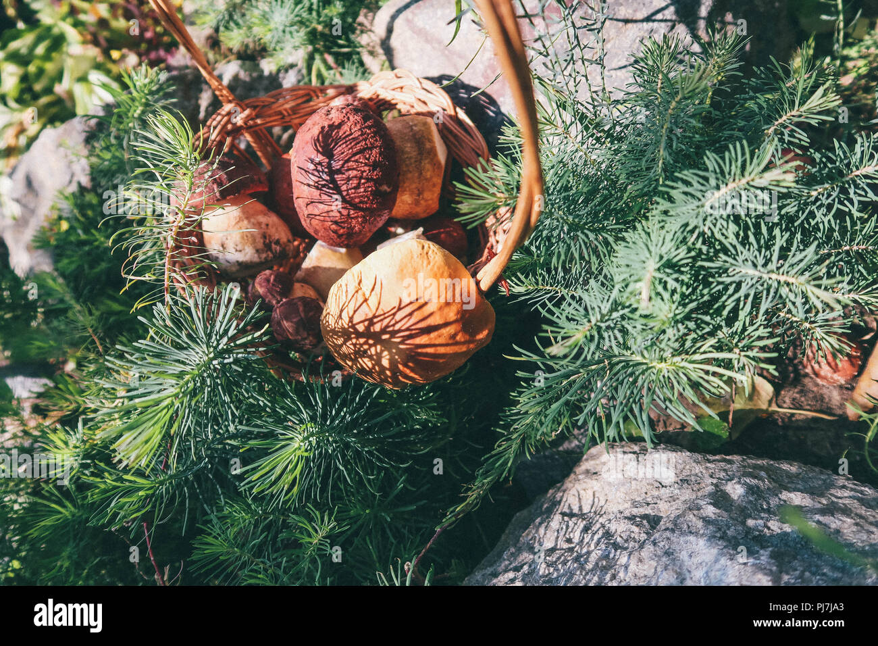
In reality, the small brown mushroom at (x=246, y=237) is 6.6 centimeters wide.
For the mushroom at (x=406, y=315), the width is 8.9 centimeters.
